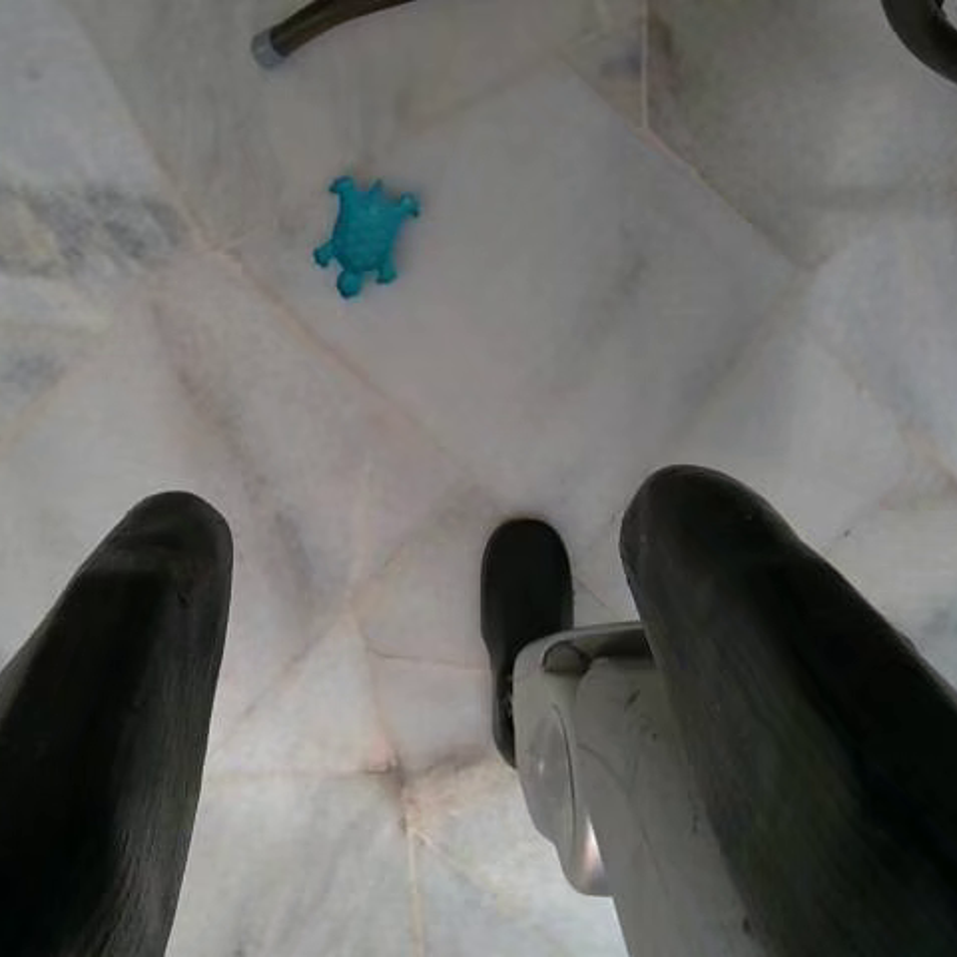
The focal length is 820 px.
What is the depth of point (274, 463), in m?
0.654
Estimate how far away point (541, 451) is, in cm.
63.6
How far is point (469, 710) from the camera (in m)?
0.645
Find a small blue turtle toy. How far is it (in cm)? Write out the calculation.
Location: (363, 234)
Opposite edges: (350, 297), (379, 179)
Size in the image = √((379 - 350)² + (297 - 179)²) = 122 px
Real size ≈ 9.3 cm
Distance = focal length × real size / size in the image = 820 × 9.3 / 122 = 62.5 cm
